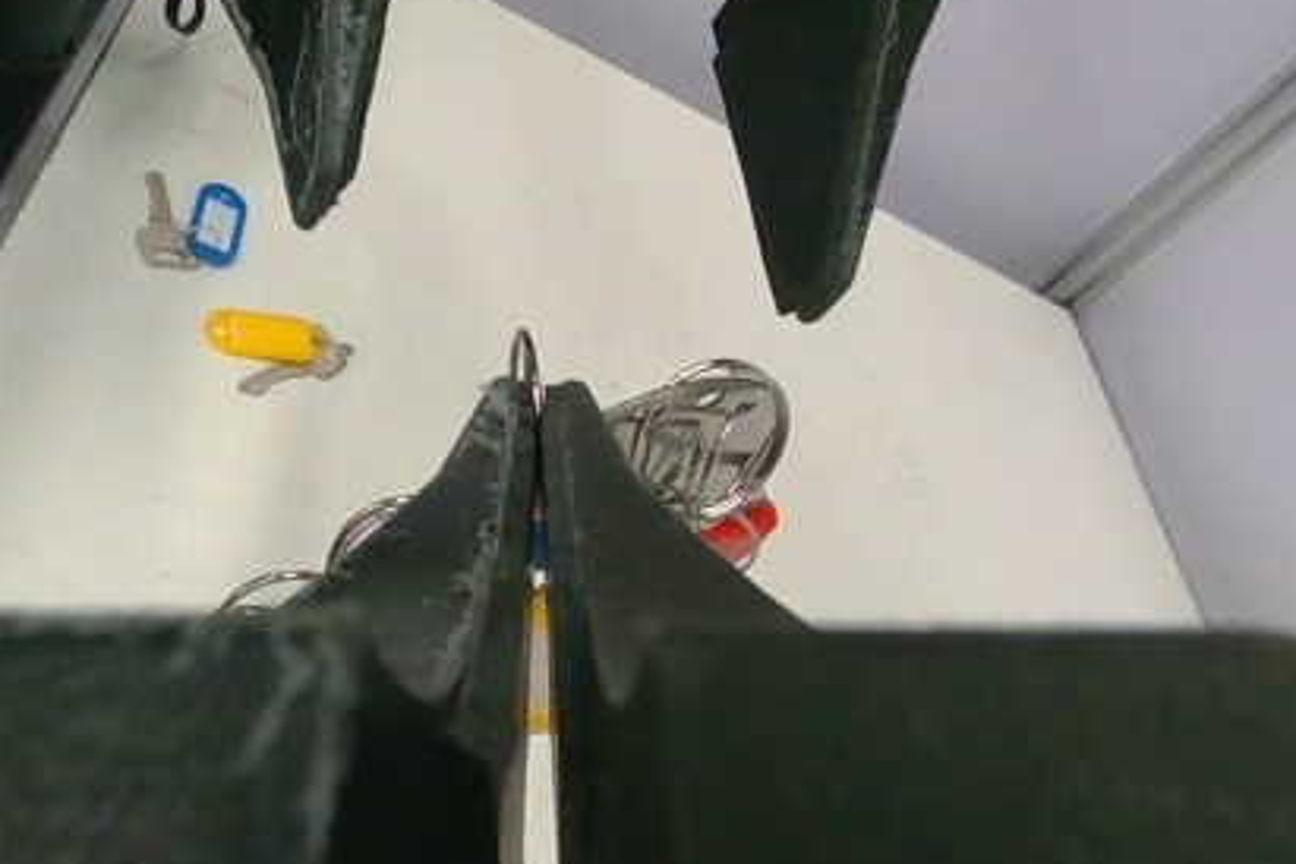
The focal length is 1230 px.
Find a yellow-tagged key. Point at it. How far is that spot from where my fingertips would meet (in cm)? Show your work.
Where the fingertips would meet: pixel (541, 409), depth: about 14.9 cm
Yellow-tagged key: pixel (238, 332), depth: about 48.1 cm
Forward = object depth - fingertip depth = 48.1 - 14.9 = 33.2 cm
Right of the fingertips: about -12.2 cm
Down from the fingertips: about 0.9 cm
Straight-line distance = sqrt(forward^2 + right^2 + down^2) = sqrt(33.2^2 + (-12.2)^2 + 0.9^2) = 35.4 cm
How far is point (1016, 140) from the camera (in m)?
0.915
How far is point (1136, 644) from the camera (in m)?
0.034
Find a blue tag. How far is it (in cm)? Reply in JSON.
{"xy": [216, 225], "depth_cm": 51.2}
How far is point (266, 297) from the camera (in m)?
0.506
